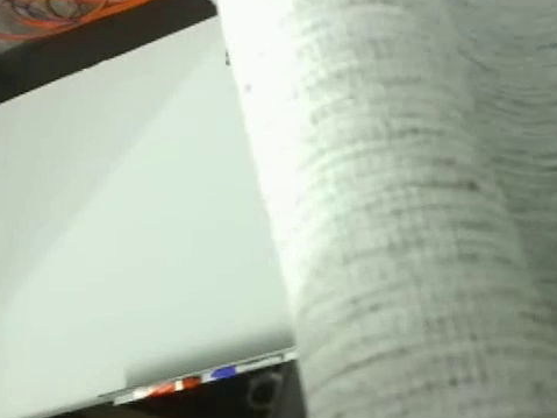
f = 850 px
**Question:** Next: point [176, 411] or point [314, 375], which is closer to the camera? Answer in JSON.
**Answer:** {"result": "point [314, 375]"}

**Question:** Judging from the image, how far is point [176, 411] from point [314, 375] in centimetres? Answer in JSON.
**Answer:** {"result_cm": 142}

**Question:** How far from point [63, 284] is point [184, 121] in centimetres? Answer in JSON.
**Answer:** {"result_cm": 42}

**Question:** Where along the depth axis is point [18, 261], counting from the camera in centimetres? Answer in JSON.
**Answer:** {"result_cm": 187}

